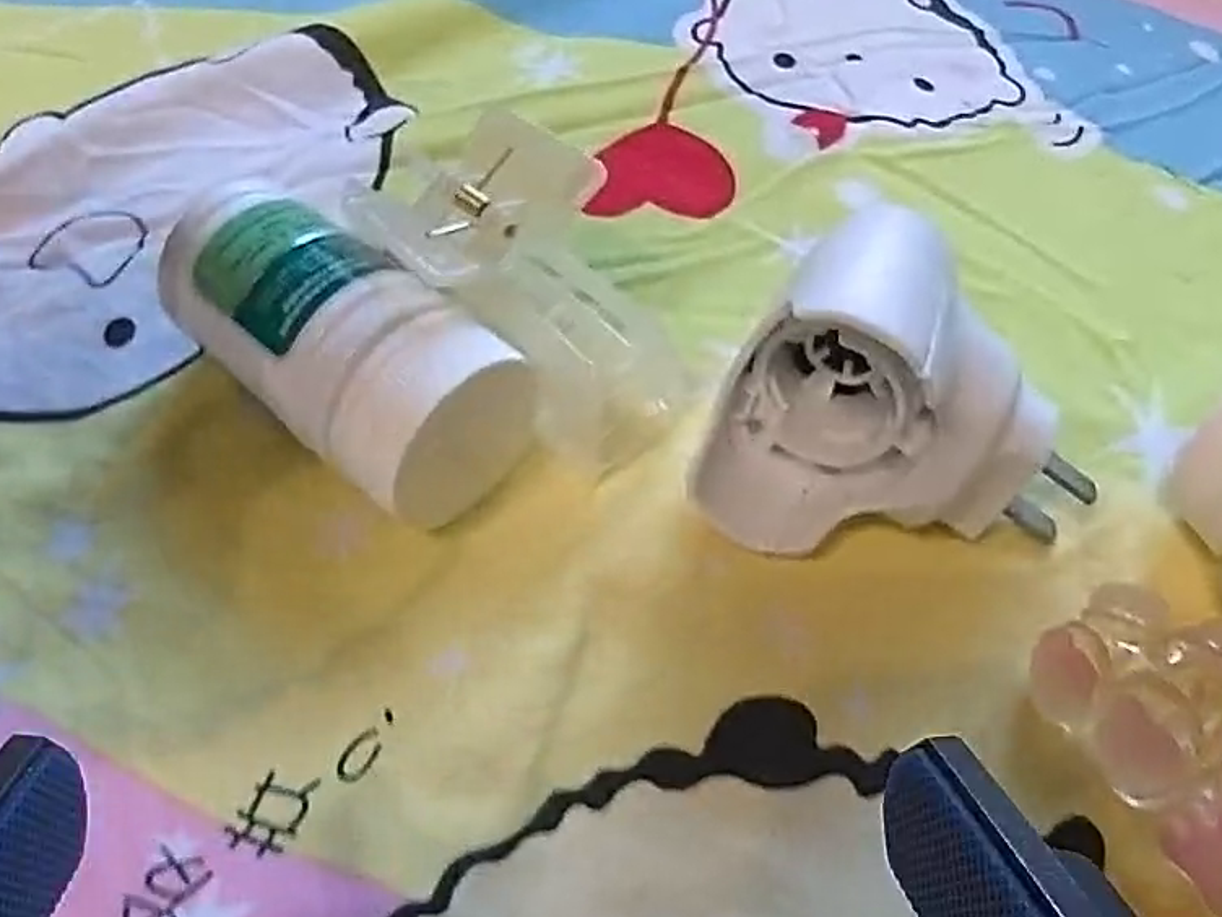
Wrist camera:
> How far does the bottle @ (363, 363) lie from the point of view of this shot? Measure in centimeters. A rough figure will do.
~17 cm
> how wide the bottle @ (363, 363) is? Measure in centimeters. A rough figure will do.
~4 cm
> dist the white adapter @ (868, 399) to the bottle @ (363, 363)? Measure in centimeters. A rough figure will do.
~9 cm
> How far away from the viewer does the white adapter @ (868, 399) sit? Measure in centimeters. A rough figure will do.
~17 cm
